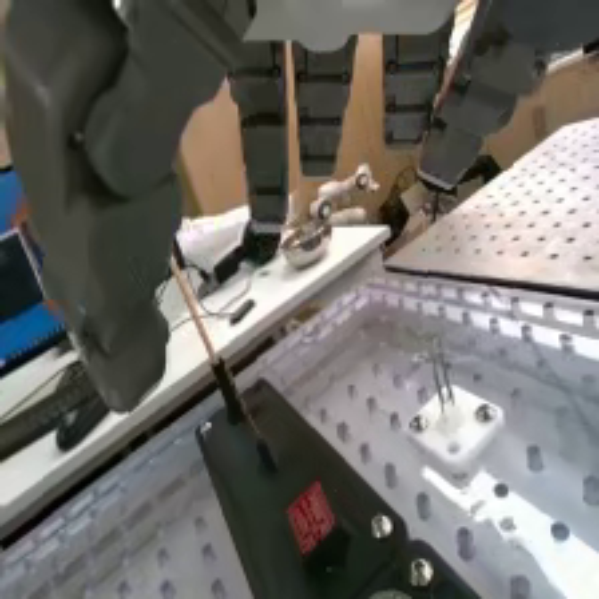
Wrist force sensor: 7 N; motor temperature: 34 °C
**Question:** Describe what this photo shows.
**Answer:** Dark robot fingers hang over a pale surface full of holes, with a black plate and a small white block on it and a cluttered white table behind.

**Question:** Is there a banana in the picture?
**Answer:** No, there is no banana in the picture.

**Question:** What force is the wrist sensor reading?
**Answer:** 7 N

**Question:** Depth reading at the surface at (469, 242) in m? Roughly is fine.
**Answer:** 0.40

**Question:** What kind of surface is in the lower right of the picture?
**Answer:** It is a pale, shiny surface with rows of holes in it.

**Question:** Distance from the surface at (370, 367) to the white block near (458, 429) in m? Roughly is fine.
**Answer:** 0.10

